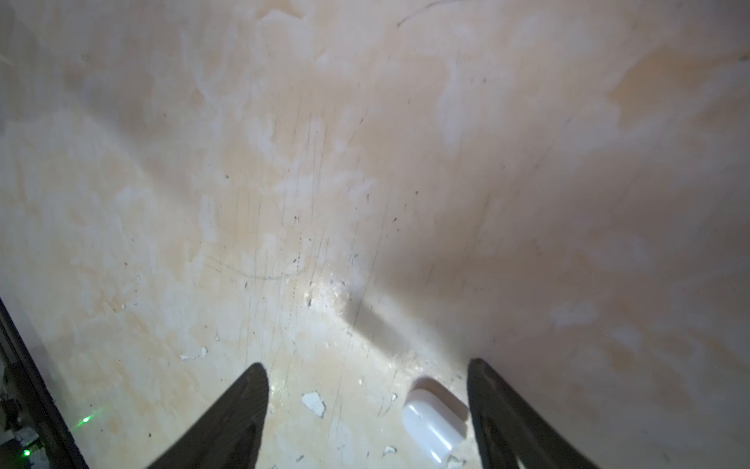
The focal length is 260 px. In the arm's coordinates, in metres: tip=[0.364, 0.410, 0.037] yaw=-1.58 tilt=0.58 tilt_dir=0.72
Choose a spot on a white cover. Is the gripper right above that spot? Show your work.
White cover: at (431, 423)
Where the gripper would land: (384, 353)
Error right in the image ≈ 0.020 m
Error up in the image ≈ -0.021 m
Image right, in the arm's axes = (cos(yaw), sin(yaw)) = (cos(-1.58), sin(-1.58)) = (-0.009, -1.000)
Image up, in the arm's axes = (-sin(yaw), cos(yaw)) = (1.000, -0.009)
Move = error right · image right + error up · image up = 0.020 · (-0.009, -1.000) + (-0.021) · (1.000, -0.009) = (-0.021, -0.020) m
Target = tip + move = (0.364, 0.410) + (-0.021, -0.020) = (0.343, 0.390) m
Distance to move = √((-0.021)² + (-0.020)²) = 0.029 m
Lined up (within 0.02 m)? 0.029 ≥ 0.02, so no
